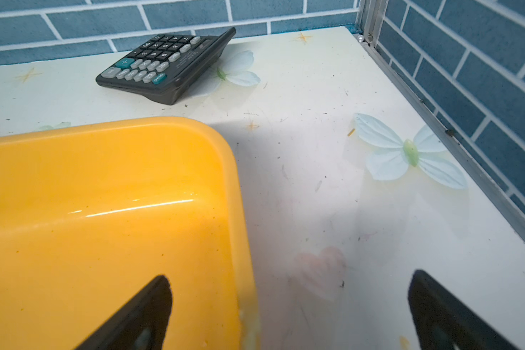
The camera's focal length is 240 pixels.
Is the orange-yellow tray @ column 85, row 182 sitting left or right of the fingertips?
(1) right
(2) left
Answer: 2
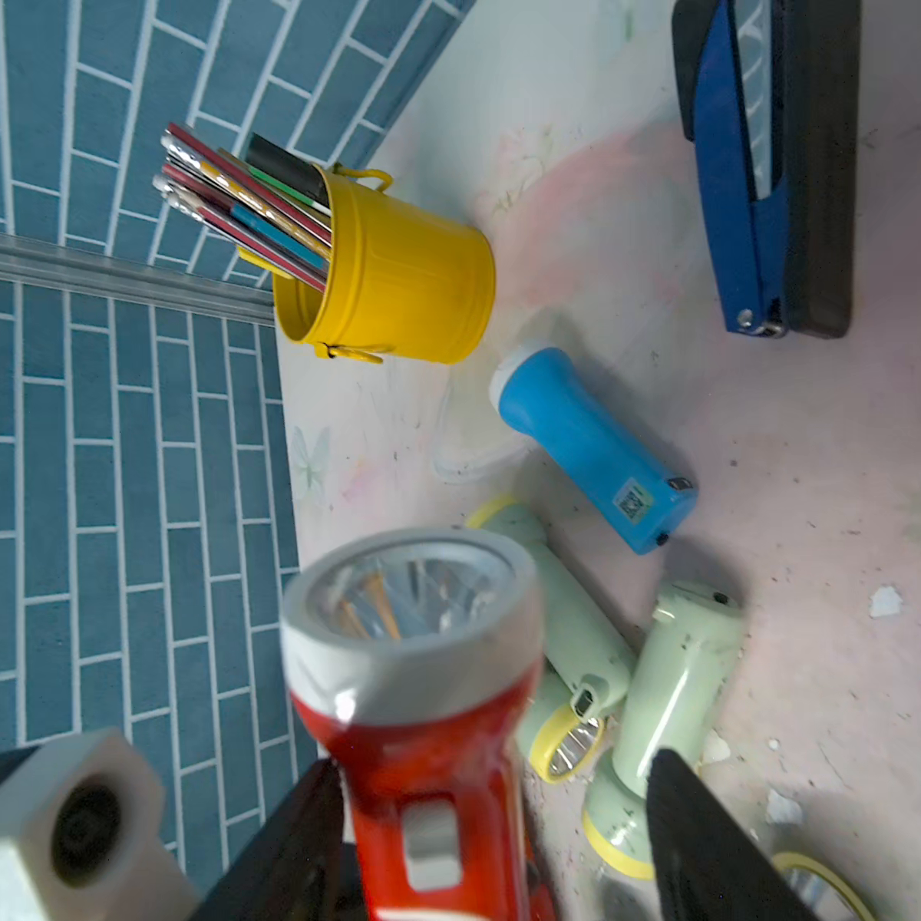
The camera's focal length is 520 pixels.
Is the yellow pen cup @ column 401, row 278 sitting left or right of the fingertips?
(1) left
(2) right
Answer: 1
